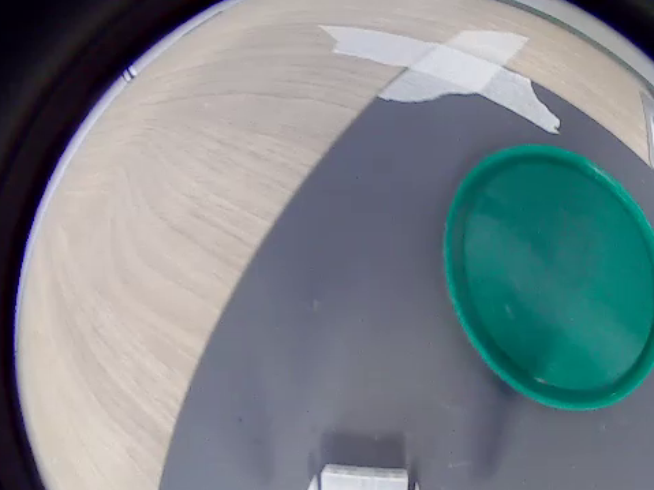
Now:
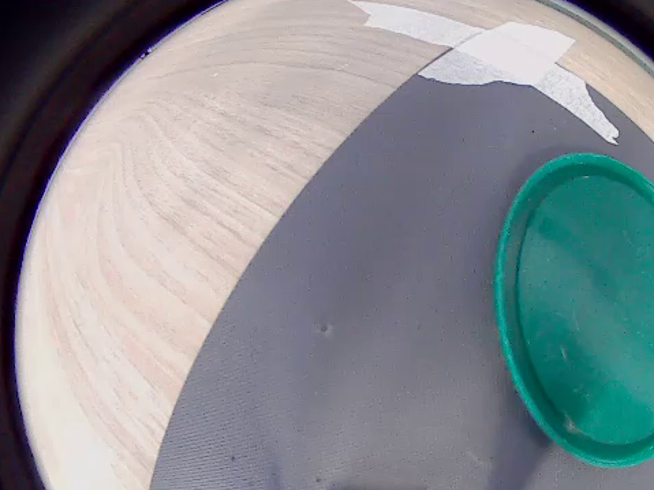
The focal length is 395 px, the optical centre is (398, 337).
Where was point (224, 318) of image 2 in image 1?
[232, 305]
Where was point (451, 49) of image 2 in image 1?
[406, 69]
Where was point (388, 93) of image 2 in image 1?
[354, 115]
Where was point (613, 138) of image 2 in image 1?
[555, 128]
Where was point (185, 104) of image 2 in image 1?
[183, 132]
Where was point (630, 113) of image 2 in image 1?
[578, 103]
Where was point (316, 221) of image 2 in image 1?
[302, 224]
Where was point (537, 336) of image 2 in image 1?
[485, 298]
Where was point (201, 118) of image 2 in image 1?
[200, 144]
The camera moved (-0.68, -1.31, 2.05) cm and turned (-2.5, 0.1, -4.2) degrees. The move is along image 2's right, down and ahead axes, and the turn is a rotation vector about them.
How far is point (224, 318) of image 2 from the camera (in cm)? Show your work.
Match in image 1: (232, 305)
Lens distortion: too large to triangulate
Depth ≈ 8.3 cm
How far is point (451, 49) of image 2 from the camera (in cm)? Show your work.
Match in image 1: (406, 69)
Lens distortion: too large to triangulate
Depth ≈ 8.9 cm
